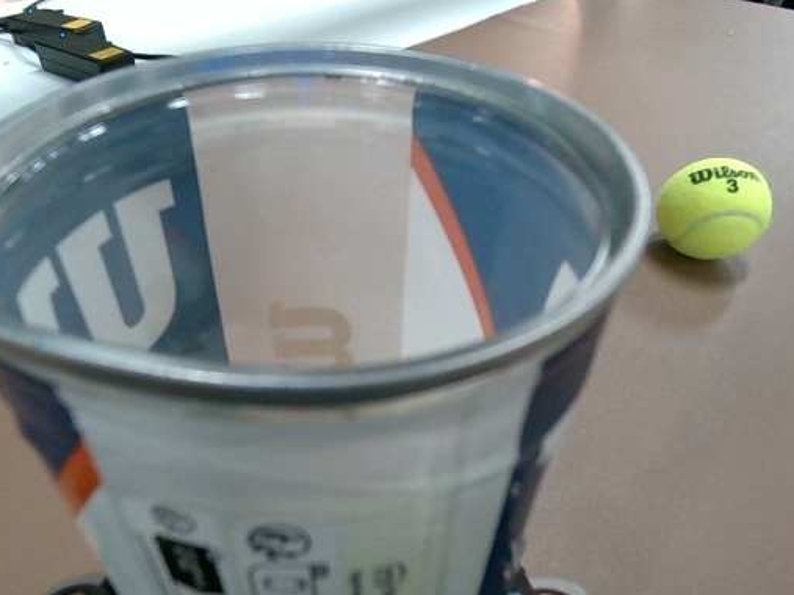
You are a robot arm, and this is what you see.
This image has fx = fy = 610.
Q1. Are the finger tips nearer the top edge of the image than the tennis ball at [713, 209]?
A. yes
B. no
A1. B. no

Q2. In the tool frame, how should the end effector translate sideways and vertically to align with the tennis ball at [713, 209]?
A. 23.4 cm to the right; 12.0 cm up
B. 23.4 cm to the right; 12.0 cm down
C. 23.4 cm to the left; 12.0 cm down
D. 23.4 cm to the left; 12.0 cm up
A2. A. 23.4 cm to the right; 12.0 cm up

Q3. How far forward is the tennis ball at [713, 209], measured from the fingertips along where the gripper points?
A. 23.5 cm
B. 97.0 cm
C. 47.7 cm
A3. A. 23.5 cm

